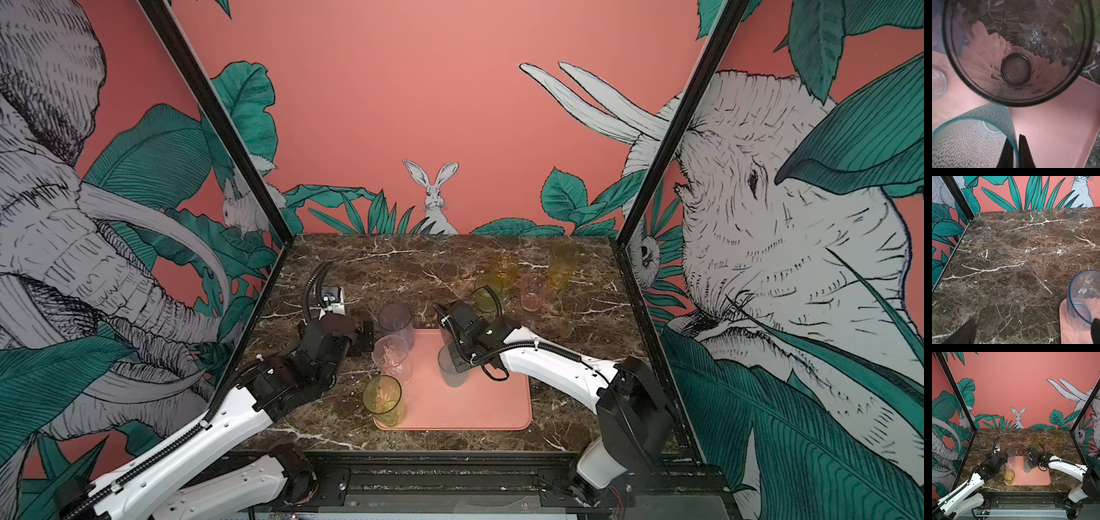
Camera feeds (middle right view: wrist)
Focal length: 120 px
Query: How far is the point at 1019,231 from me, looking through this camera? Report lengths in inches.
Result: Roughly 19 inches.
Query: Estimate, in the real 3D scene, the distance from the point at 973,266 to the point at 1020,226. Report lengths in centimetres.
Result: Roughly 24 centimetres.
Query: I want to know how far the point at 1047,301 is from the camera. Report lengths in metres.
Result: Roughly 0.31 metres.
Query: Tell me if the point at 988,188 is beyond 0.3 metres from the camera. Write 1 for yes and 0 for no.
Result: 1
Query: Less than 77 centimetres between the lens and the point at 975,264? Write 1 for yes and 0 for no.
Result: 1
